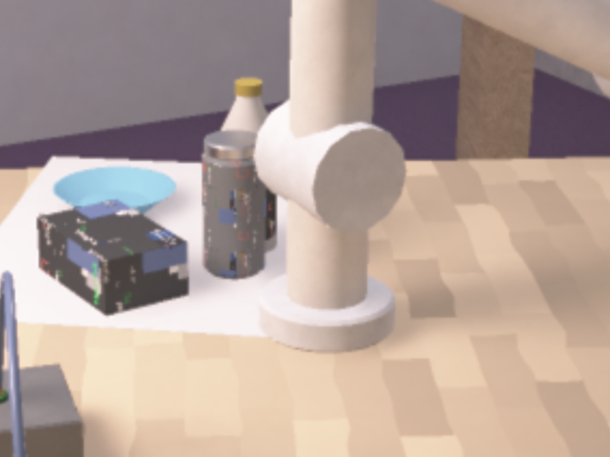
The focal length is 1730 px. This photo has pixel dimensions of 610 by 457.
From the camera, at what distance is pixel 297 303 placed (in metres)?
1.72

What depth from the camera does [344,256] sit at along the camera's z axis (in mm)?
1694

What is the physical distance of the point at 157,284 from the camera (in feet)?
5.90

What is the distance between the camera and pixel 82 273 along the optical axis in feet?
5.90

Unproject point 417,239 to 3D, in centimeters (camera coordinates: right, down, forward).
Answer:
(12.8, 1.2, 198.7)

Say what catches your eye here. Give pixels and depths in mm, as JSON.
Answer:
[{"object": "plate", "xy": [114, 185], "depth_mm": 2119}, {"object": "box", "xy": [112, 256], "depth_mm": 1763}, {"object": "jar", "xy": [233, 207], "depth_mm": 1833}]

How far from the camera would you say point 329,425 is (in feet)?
5.12

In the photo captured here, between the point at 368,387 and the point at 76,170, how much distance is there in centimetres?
69.6

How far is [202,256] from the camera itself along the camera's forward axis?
1.93 meters

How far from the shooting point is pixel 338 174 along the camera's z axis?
1.64 metres

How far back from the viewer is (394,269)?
190.4 centimetres

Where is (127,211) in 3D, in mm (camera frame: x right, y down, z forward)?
(-193, -19, 1884)
